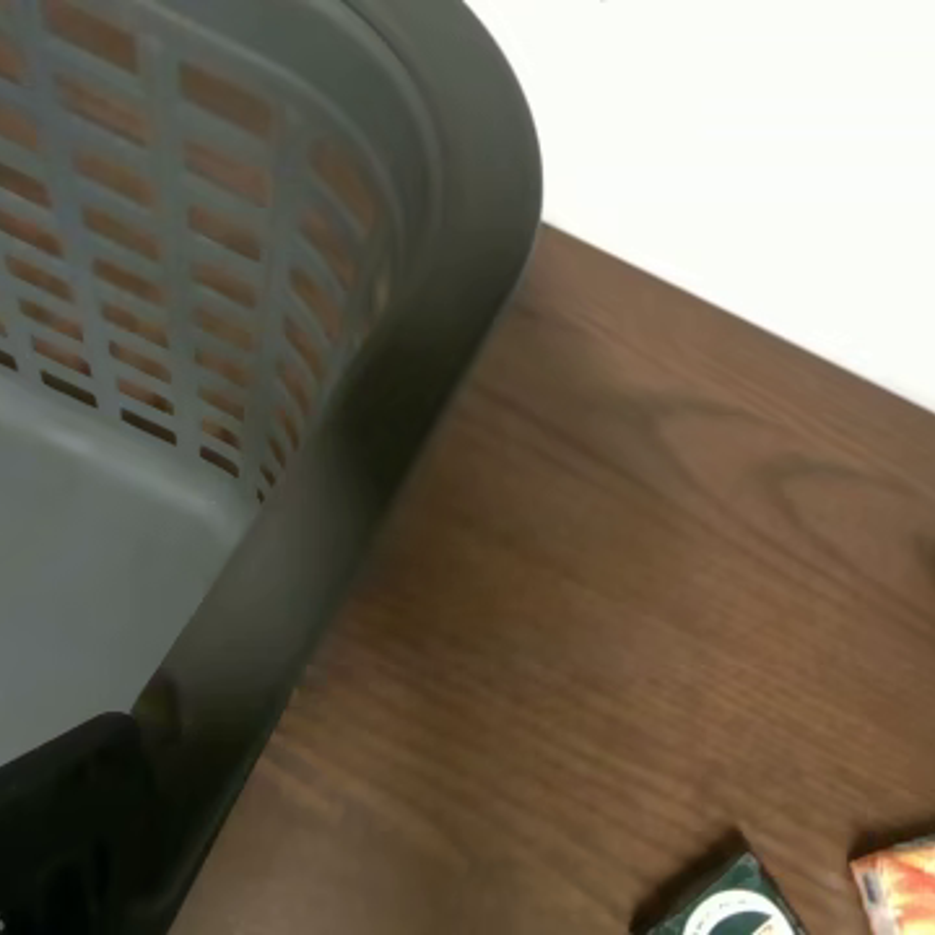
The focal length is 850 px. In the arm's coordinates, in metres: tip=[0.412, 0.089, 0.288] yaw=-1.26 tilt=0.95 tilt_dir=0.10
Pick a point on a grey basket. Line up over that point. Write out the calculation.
Grey basket: pixel (115, 242)
Going straight down, the gripper lands at: (327, 854)
Offset right in the picture: about -0.098 m
Offset up in the picture: about 0.167 m
Picture right, in the arm's axes = (cos(yaw), sin(yaw)) = (cos(-1.26), sin(-1.26)) = (0.306, -0.952)
Picture up, in the arm's axes = (-sin(yaw), cos(yaw)) = (0.952, 0.306)
Move = offset right * picture right + offset up * picture up = -0.098 * (0.306, -0.952) + 0.167 * (0.952, 0.306) = (0.129, 0.144) m
New position = tip + move = (0.412, 0.089) + (0.129, 0.144) = (0.541, 0.233) m
Distance to move = sqrt(0.129^2 + 0.144^2) = 0.193 m
Lined up before moving (within 0.02 m)? 0.193 >= 0.02, so no
